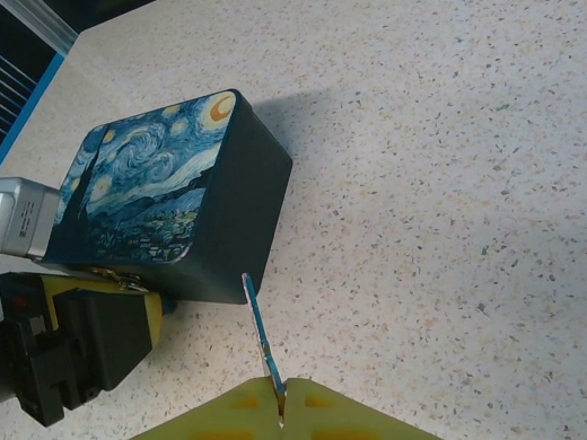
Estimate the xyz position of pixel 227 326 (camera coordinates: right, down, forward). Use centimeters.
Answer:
(-4.5, 7.3, 29.8)

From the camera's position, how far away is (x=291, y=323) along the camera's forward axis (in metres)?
0.27

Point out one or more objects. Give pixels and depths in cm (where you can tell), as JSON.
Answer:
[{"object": "starry-night box", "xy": [156, 185], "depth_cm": 28.8}, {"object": "key", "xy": [261, 332]}]

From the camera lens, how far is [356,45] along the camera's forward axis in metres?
0.38

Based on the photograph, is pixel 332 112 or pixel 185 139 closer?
pixel 185 139

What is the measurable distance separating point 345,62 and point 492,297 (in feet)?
0.76

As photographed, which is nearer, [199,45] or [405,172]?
[405,172]

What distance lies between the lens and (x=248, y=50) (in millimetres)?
458

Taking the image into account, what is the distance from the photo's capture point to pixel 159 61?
0.56 m

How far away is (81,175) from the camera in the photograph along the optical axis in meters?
0.35

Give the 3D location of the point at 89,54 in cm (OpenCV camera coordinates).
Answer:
(-32.7, -26.5, 70.3)

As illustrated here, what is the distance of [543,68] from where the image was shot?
0.28 meters

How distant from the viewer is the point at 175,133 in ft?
1.00

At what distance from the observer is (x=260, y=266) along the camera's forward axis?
0.30 metres

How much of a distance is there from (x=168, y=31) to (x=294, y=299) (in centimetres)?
45.9

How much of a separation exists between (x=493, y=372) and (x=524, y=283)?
47 mm

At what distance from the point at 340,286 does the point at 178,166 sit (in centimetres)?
12.8

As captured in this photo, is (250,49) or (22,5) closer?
(250,49)
